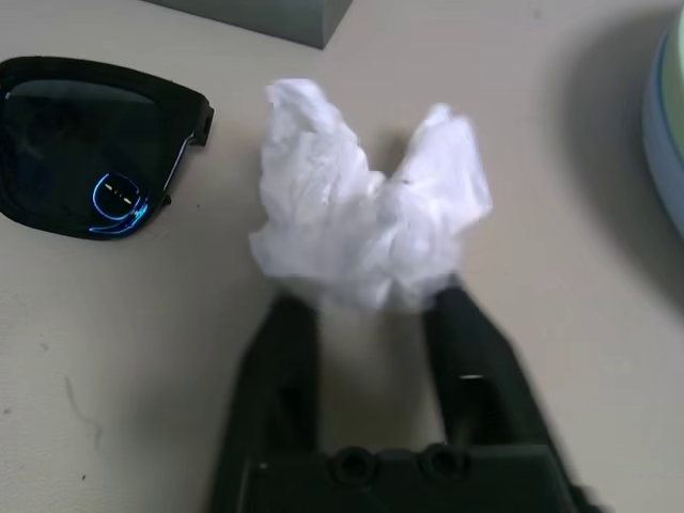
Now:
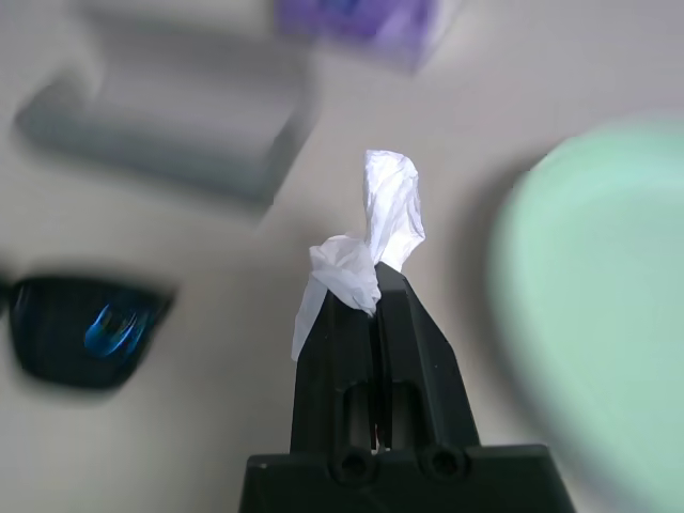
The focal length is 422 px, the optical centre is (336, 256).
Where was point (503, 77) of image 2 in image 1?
out of view
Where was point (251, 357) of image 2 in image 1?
hidden
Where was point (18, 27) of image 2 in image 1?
out of view
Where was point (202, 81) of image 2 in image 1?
out of view
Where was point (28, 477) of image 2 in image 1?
[42, 321]
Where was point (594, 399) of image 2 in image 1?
out of view
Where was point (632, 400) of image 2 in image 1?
out of view
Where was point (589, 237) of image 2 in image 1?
out of view
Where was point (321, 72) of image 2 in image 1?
out of view
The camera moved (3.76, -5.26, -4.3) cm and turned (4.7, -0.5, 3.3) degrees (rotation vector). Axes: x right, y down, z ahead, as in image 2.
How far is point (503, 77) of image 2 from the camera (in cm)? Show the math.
In image 1: out of view, so can't triangulate
Depth ≈ 29.3 cm
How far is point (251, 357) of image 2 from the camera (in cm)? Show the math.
In image 1: hidden, so can't triangulate
Depth ≈ 18.8 cm
